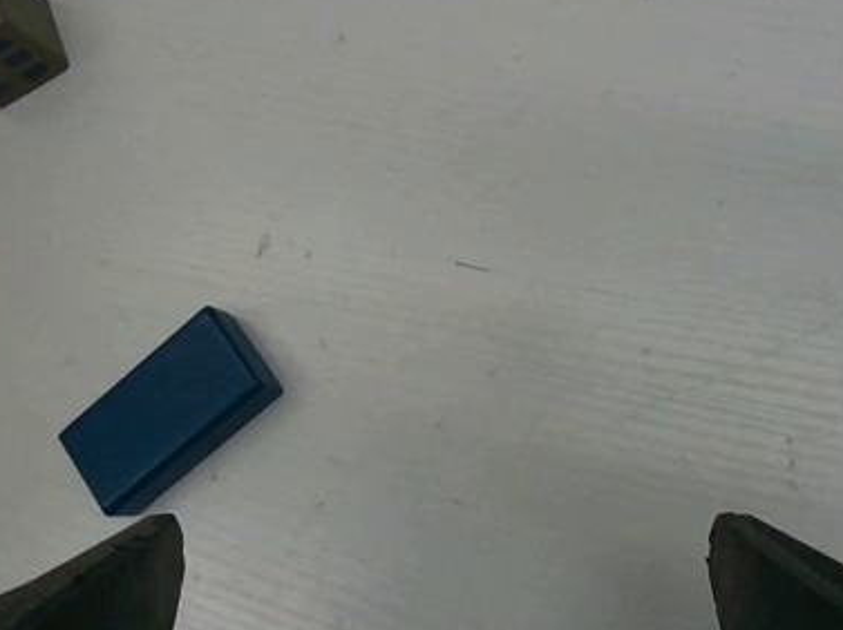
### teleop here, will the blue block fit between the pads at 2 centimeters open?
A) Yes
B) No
B

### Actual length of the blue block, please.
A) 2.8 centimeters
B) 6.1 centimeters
B

